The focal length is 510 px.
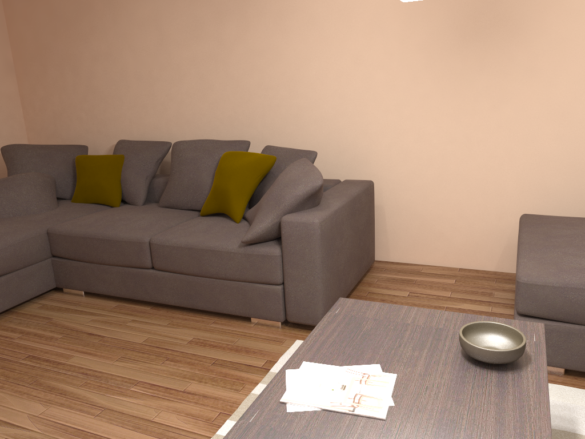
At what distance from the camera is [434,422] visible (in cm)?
147

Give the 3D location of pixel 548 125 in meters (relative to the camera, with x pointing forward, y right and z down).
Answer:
(3.64, 1.84, -0.67)

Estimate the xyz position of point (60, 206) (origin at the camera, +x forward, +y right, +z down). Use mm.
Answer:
(4529, -2076, -120)

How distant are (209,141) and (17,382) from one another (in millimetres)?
2313

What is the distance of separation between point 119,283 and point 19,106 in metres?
3.17

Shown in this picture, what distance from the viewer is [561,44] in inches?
137

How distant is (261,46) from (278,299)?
232cm

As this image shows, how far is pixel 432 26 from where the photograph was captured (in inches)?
149

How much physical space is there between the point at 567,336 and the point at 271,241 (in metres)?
1.75

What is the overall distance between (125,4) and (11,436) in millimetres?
3934

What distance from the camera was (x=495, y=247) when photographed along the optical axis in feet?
13.2

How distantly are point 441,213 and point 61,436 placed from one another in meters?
3.07

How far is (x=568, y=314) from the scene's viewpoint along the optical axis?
8.22 feet

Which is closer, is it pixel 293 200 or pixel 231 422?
pixel 231 422

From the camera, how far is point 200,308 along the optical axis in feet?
11.5

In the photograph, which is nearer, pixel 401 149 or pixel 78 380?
pixel 78 380

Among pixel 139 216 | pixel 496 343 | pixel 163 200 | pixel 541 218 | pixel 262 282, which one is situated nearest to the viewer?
pixel 496 343

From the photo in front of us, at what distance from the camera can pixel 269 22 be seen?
4.29 meters

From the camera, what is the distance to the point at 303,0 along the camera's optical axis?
413 cm

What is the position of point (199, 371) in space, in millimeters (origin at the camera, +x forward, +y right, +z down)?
(2845, -521, 855)

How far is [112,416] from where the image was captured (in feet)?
8.16

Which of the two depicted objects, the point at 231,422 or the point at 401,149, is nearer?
the point at 231,422

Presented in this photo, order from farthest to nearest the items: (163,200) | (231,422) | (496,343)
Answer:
(163,200)
(231,422)
(496,343)
